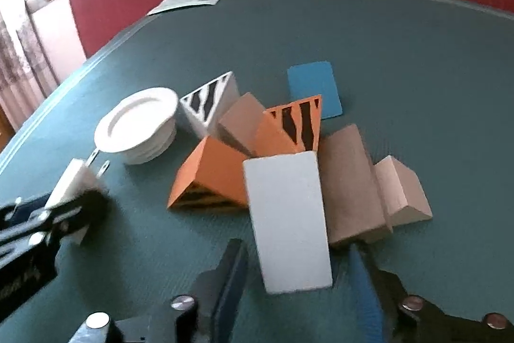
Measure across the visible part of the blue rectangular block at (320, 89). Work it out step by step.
Real span ≈ 3.0 cm
Opposite edges: (291, 96), (336, 86)
Span in the image = √((336 − 291)² + (96 − 86)²) = 46 px
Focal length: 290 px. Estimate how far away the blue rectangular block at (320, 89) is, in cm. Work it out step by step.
Depth = focal length × real span ÷ span in the image = 290 × 3.0 ÷ 46 = 18.9 cm
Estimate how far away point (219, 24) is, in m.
0.327
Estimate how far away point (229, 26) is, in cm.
31.7
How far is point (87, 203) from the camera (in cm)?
13.2
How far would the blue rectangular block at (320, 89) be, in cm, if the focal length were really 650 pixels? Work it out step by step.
Depth = focal length × real span ÷ span in the image = 650 × 3.0 ÷ 46 = 42.4 cm
